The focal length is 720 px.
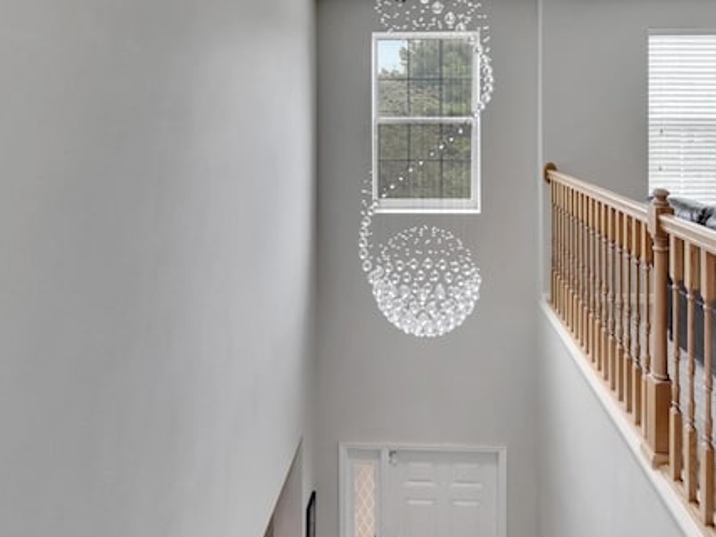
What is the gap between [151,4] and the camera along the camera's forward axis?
2.30 meters

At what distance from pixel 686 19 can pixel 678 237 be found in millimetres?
3437

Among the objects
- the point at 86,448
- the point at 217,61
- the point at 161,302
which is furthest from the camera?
the point at 217,61

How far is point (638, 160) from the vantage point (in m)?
5.13

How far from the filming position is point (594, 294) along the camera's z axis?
3.59 m

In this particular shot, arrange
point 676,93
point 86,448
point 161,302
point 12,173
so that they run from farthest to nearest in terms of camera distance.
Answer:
point 676,93 → point 161,302 → point 86,448 → point 12,173

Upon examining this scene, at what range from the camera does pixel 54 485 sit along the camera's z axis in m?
1.76

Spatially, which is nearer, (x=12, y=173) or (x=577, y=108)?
(x=12, y=173)

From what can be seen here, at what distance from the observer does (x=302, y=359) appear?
517 centimetres

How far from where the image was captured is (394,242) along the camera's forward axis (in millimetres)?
5565

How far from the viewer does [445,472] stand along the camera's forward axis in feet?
19.2

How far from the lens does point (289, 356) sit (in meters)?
4.69

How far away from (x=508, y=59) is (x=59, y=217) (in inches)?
170

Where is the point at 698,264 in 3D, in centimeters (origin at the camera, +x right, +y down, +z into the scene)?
(110, -1, 226)

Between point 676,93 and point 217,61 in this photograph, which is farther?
point 676,93

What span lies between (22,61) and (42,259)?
1.41 ft

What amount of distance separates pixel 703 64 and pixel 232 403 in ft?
13.5

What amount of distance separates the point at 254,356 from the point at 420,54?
2971 mm

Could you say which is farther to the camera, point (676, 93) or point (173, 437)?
point (676, 93)

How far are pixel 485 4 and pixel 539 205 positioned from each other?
5.12 feet

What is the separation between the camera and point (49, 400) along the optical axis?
67.8 inches

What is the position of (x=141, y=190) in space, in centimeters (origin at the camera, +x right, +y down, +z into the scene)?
(-65, -24, 224)

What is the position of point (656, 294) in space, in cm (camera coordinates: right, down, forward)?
(106, 9, 248)
